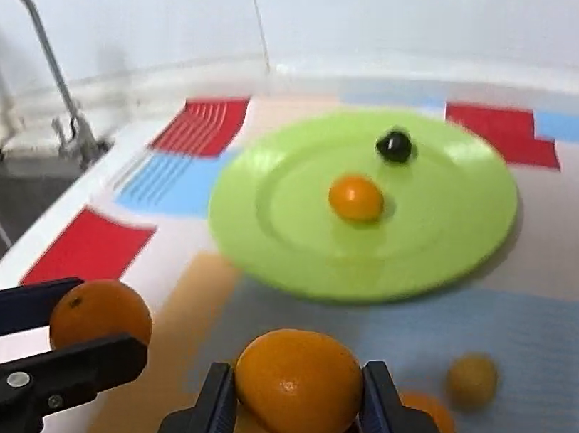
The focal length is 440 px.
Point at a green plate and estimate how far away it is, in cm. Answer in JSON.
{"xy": [461, 222], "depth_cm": 27.0}
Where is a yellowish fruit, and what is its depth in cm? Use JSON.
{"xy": [471, 380], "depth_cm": 18.0}
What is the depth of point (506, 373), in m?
0.199
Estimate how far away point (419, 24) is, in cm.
35.7
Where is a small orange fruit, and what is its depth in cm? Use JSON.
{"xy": [357, 198], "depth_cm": 27.6}
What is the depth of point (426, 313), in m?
0.236
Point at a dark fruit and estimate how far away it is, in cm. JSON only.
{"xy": [394, 145], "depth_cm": 32.6}
